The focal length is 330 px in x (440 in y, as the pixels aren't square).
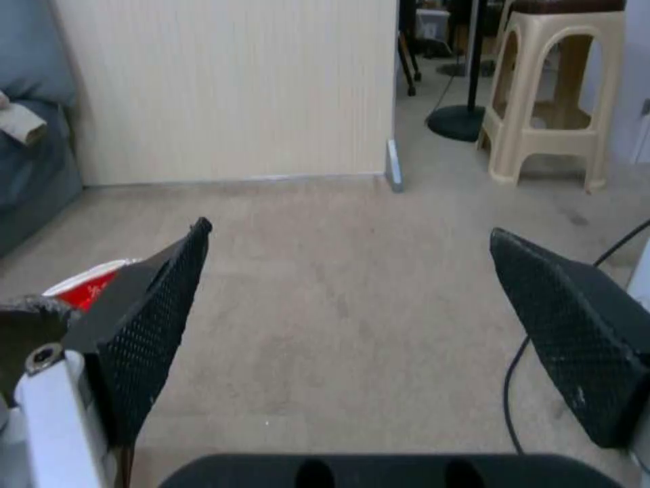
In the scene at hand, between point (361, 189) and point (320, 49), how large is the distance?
15.04 inches

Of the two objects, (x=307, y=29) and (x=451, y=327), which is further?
(x=307, y=29)

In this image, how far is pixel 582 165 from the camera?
1.29 metres

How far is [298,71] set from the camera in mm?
1144

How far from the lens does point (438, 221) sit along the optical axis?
1026mm

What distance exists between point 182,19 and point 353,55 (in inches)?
22.51

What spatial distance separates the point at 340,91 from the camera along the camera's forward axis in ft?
3.84

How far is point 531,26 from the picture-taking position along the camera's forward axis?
40.59 inches

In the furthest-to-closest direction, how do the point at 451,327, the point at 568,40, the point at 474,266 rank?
the point at 568,40 → the point at 474,266 → the point at 451,327

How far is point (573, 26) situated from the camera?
0.97 metres

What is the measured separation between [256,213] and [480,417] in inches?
31.26

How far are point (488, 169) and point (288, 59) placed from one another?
79.3cm

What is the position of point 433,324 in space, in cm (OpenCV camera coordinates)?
(23.0, 13.1, 72.0)

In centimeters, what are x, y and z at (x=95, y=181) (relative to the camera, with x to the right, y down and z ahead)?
(-91.0, -18.1, 128.9)

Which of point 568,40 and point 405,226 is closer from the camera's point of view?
point 405,226

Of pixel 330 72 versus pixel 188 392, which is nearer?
pixel 188 392

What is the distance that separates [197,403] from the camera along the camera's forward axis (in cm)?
60.4

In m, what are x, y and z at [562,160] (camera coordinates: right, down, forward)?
(0.946, -0.252, 1.330)

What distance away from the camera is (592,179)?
3.688 feet

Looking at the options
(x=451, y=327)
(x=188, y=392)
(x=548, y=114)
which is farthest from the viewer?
(x=548, y=114)

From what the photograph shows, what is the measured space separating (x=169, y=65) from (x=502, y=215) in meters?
1.16

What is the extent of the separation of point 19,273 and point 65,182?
353 millimetres

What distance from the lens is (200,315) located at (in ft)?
2.52
